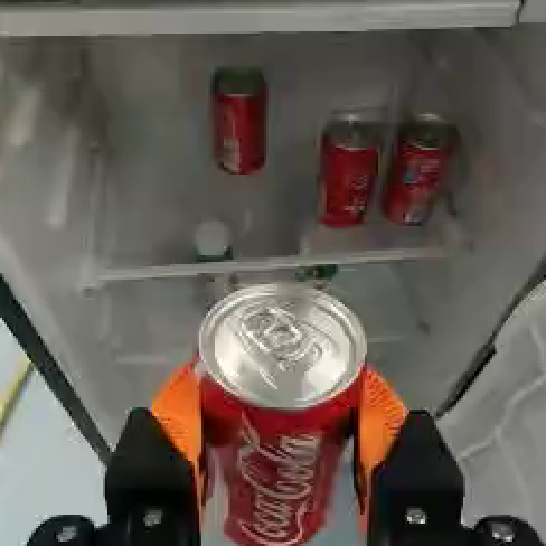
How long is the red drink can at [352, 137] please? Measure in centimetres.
10.5 centimetres
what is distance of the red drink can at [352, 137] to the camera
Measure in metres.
0.490 metres
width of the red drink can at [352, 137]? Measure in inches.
2.0 inches
